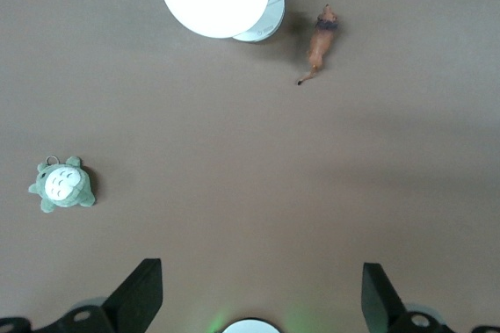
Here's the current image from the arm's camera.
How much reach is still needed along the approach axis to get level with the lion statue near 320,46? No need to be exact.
39 centimeters
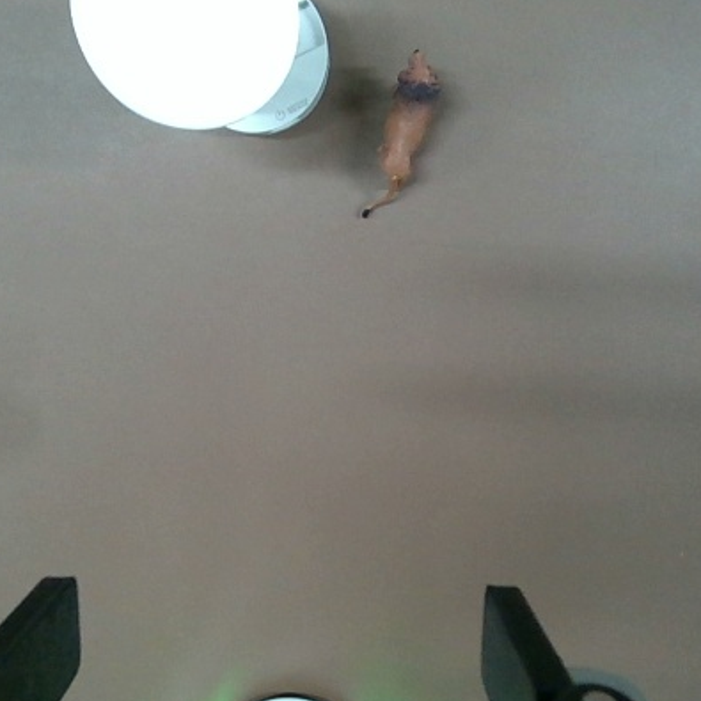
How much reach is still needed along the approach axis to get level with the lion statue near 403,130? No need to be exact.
38 centimeters
